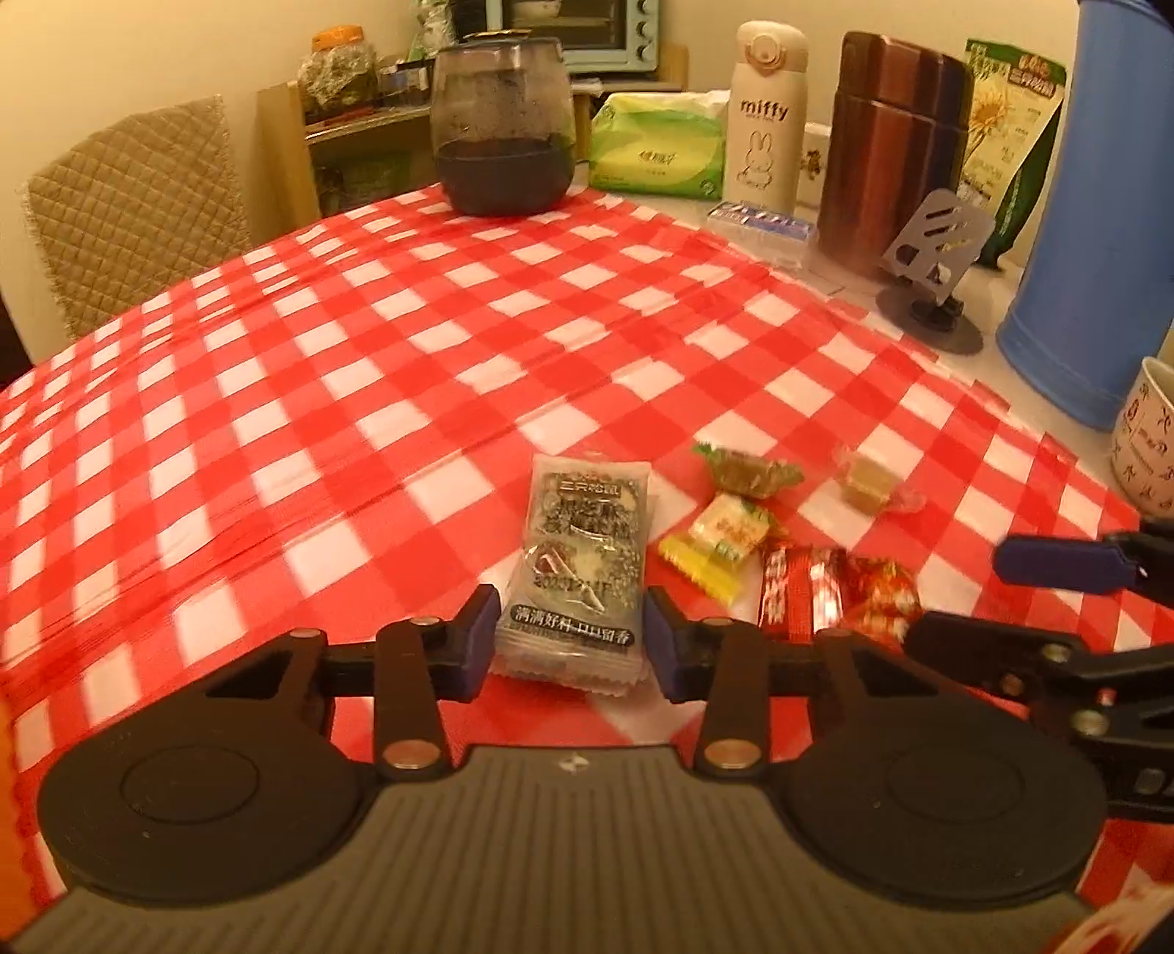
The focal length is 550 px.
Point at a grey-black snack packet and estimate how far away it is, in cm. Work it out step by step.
Position in the image: (580, 566)
Endpoints: (513, 571), (644, 581)
Size in the image = sqrt((644 - 513)^2 + (581 - 571)^2) = 131 px
Actual size: about 3.7 cm
Depth = focal length * actual size / size in the image = 550 * 3.7 / 131 = 15.5 cm
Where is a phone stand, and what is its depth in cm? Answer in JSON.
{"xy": [932, 287], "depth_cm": 27.6}
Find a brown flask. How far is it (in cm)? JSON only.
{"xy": [892, 147], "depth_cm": 30.0}
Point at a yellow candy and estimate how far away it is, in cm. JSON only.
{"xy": [716, 544], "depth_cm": 18.0}
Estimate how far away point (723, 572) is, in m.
0.179
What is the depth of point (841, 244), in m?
0.372
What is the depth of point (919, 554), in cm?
18.4
